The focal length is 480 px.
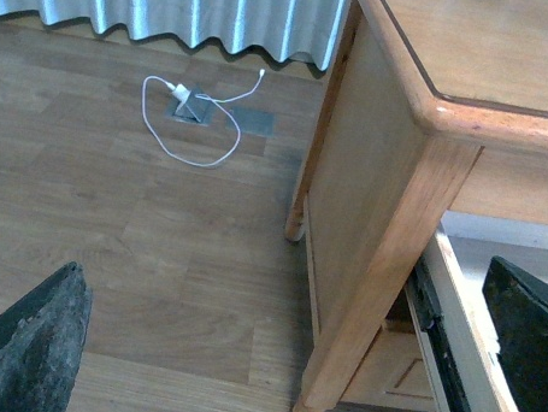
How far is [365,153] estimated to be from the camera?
1.650 feet

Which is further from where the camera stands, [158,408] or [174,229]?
[174,229]

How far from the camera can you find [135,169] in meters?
1.043

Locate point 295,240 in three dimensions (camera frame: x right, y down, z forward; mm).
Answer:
(41, 67, 952)

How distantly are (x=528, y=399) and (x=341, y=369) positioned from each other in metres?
0.468

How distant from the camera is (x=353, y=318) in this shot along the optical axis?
0.472 meters

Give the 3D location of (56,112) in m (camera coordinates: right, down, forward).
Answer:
(-0.548, -0.234, 1.158)

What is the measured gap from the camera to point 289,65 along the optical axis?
161.9cm

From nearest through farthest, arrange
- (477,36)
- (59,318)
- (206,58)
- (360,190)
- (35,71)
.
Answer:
(59,318), (477,36), (360,190), (35,71), (206,58)

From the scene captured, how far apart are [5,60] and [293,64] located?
90.4 centimetres

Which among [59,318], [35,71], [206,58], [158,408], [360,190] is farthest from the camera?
[206,58]

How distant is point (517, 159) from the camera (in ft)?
1.132

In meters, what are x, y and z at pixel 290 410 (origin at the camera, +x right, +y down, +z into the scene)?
(0.023, 0.287, 0.690)

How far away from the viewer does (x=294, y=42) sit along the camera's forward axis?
1.539 m

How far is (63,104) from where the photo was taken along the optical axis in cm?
119.4

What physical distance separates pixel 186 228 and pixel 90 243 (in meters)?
0.181

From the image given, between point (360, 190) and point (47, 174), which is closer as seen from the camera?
point (360, 190)

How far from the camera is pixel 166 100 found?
1.299 m

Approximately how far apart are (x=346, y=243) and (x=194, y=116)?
2.705ft

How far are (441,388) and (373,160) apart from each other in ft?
0.675

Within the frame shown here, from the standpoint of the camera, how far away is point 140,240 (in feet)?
2.909

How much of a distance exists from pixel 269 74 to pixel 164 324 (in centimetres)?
100.9

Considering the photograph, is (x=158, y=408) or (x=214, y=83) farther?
(x=214, y=83)
